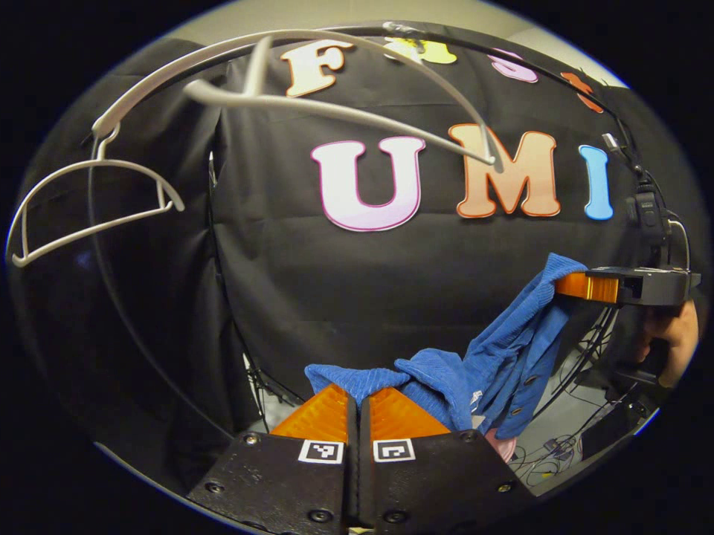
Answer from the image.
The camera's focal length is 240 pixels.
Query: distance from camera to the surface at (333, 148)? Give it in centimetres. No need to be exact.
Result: 56
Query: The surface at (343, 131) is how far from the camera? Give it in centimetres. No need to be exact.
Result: 55
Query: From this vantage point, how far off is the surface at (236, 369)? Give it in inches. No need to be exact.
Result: 28
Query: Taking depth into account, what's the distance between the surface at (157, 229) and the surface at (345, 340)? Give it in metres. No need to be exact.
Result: 0.64
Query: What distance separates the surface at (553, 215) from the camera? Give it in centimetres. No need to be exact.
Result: 48
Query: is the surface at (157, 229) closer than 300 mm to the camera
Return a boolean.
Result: false
